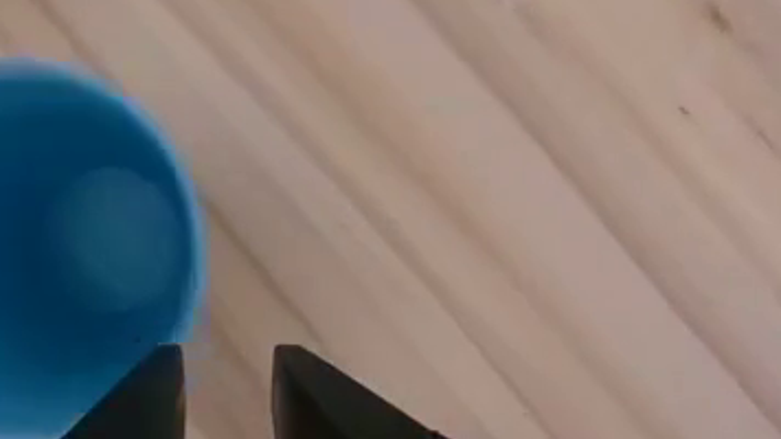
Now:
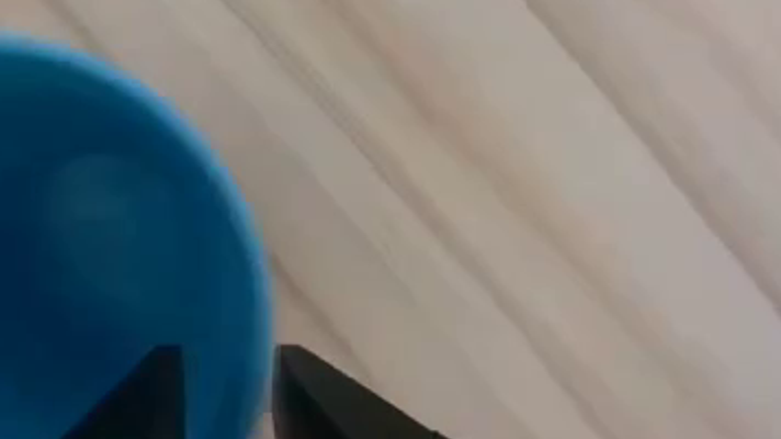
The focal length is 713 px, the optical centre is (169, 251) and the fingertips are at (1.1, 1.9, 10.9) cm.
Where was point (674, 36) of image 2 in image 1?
[574, 76]
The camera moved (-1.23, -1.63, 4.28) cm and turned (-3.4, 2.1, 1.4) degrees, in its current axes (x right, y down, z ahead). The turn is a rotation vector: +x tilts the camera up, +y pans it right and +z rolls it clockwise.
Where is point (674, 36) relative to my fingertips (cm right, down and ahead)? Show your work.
Same point in image 1: (574, 76)
Lens distortion: small
With the camera's turn undone = (574, 76) rotated by (3.4, -2.1, -1.4) degrees = (542, 25)
Disparity in x = 542 - 674 = -132 px
Pixels from centre = 542 - 169 = 373 px
Depth = (focal length * move right - pixels from centre * move ahead) / disparity = (713 * (-1.23) - 373 * 4.28) / (-132) = (-876.99 - 1596.44) / (-132) = -2473.43 / (-132) = 18.7 cm
Right of the camera ≈ 13.4 cm
Down from the camera ≈ -5.7 cm
Offset = (right, down, depth) - fingertips = (13.4, -5.7, 18.7) - (1.1, 1.9, 10.9) = (12.3, -7.6, 7.8) cm
If I closed now, would that point be between the fingertips? no
